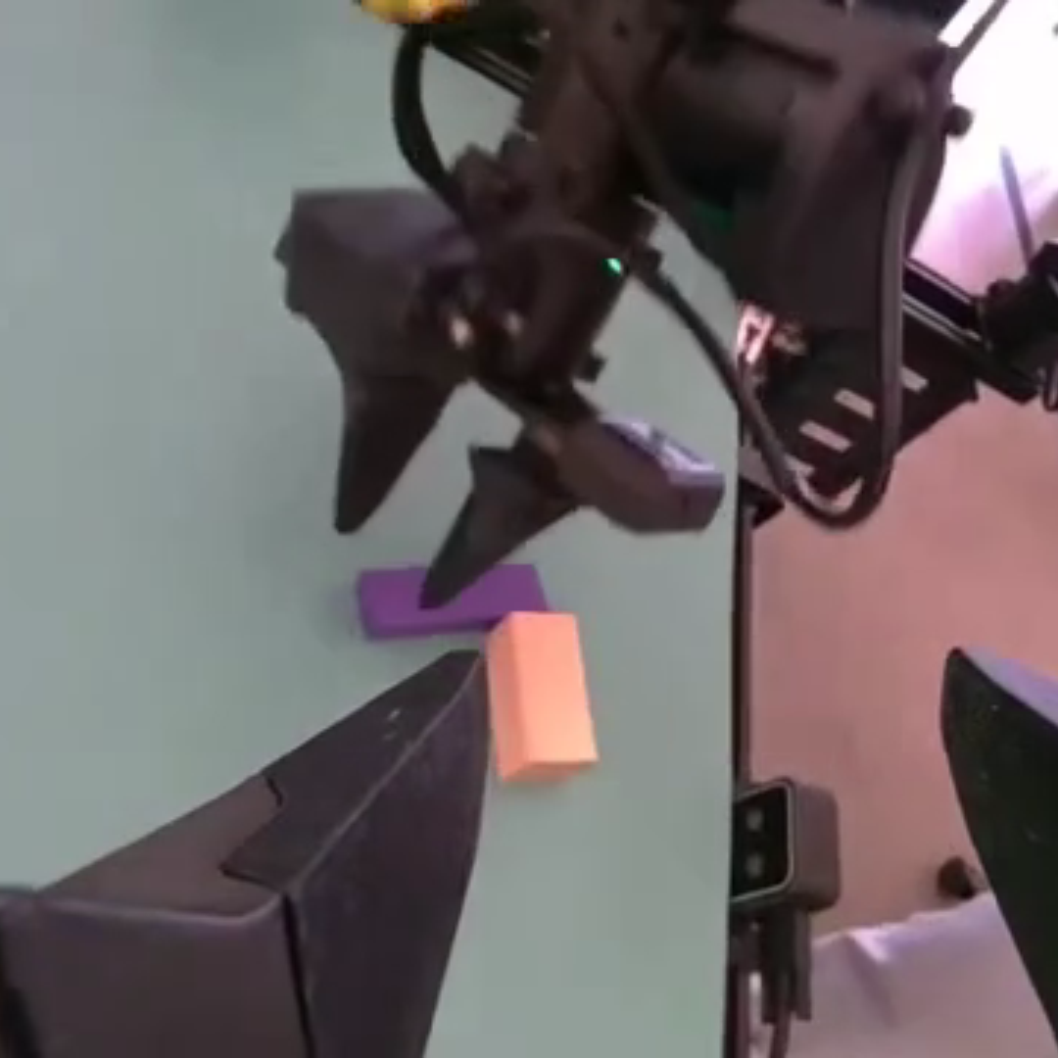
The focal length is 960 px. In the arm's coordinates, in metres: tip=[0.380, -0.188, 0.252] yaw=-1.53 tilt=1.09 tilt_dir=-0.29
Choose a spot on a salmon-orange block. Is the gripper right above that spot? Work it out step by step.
Salmon-orange block: at (539, 677)
Going straight down, the gripper lands at: (214, 1035)
Gap right in the image ≈ 0.080 m
Gap up in the image ≈ 0.127 m
Image right, in the arm's axes = (cos(yaw), sin(yaw)) = (cos(-1.53), sin(-1.53)) = (0.041, -0.999)
Image up, in the arm's axes = (-sin(yaw), cos(yaw)) = (0.999, 0.041)
Move = gap right * image right + gap up * image up = 0.080 * (0.041, -0.999) + 0.127 * (0.999, 0.041) = (0.130, -0.075) m
Target = tip + move = (0.380, -0.188) + (0.130, -0.075) = (0.510, -0.263) m
Length of the move = sqrt(0.130^2 + (-0.075)^2) = 0.150 m
Lined up (within 0.02 m)? 0.150 >= 0.02, so no
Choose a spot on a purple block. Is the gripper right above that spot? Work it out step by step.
Purple block: at (518, 598)
Going straight down, the gripper lands at: (214, 1035)
Gap right in the image ≈ 0.075 m
Gap up in the image ≈ 0.169 m
Image right, in the arm's axes = (cos(yaw), sin(yaw)) = (cos(-1.53), sin(-1.53)) = (0.041, -0.999)
Image up, in the arm's axes = (-sin(yaw), cos(yaw)) = (0.999, 0.041)
Move = gap right * image right + gap up * image up = 0.075 * (0.041, -0.999) + 0.169 * (0.999, 0.041) = (0.172, -0.068) m
Target = tip + move = (0.380, -0.188) + (0.172, -0.068) = (0.552, -0.256) m
Length of the move = sqrt(0.172^2 + (-0.068)^2) = 0.185 m
Lined up (within 0.02 m)? 0.185 >= 0.02, so no
